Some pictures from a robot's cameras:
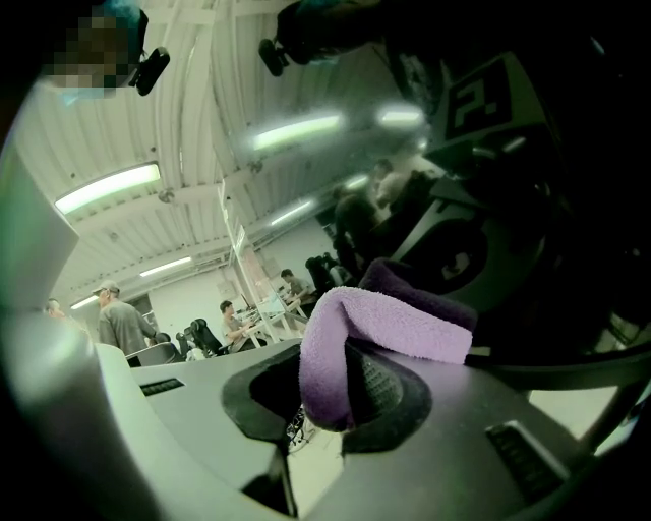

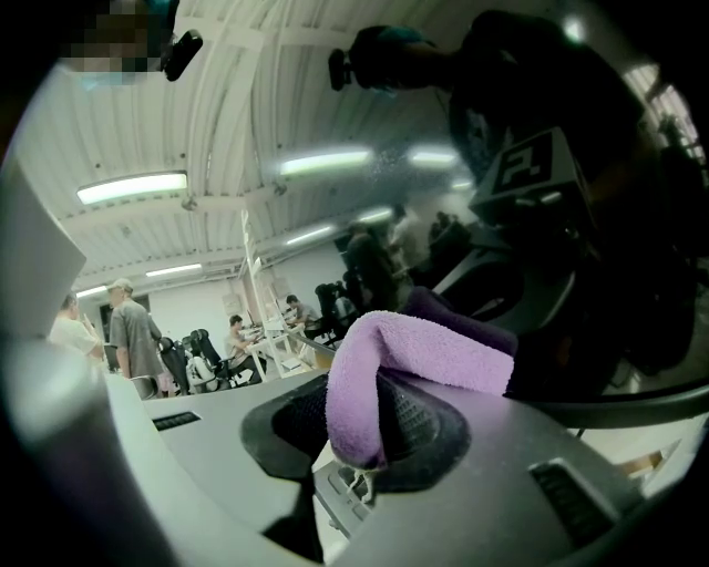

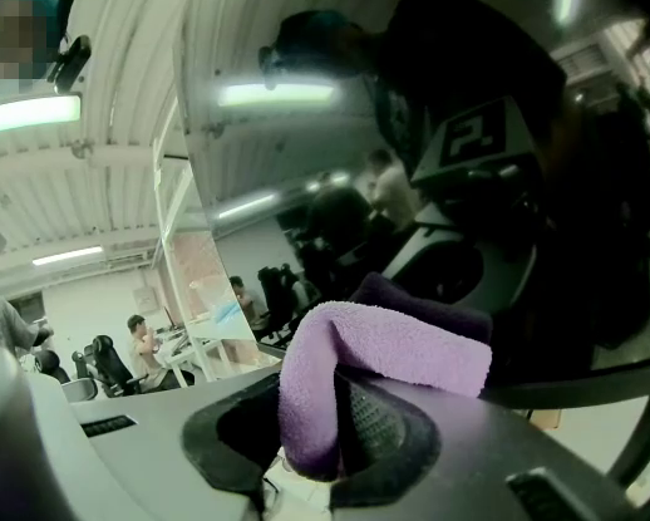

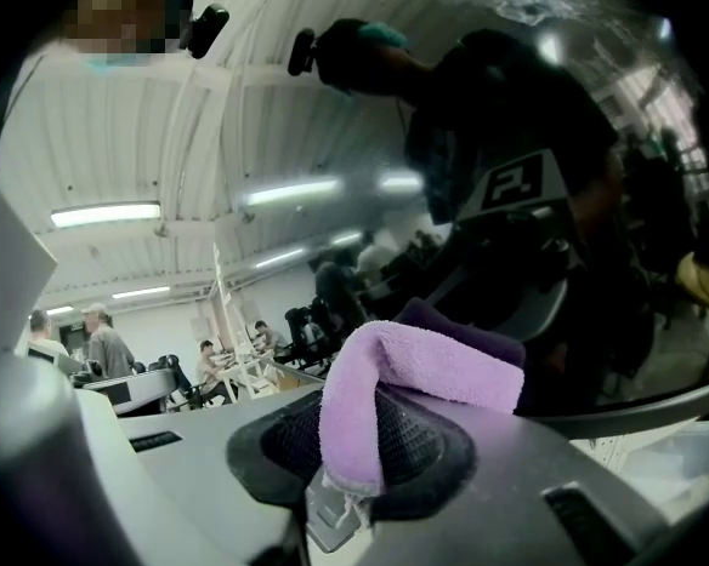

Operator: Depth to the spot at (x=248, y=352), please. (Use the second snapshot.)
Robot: The spot at (x=248, y=352) sits about 2.41 metres away.
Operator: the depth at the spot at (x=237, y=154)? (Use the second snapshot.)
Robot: The depth is 1.49 metres.
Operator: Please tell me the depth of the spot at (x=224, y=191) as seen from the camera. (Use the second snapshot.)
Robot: About 1.97 metres from the camera.
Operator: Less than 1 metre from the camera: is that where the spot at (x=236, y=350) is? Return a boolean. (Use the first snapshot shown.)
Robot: false
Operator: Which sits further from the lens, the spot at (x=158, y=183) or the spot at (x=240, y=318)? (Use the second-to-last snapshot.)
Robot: It's the spot at (x=158, y=183).
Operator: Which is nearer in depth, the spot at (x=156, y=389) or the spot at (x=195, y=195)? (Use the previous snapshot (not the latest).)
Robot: Looks like the spot at (x=195, y=195).
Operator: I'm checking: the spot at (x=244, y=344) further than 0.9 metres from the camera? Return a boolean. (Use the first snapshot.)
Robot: true
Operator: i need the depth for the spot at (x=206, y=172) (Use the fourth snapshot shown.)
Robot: 1.67 metres from the camera.
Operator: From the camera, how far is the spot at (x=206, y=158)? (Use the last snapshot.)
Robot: 1.49 metres.
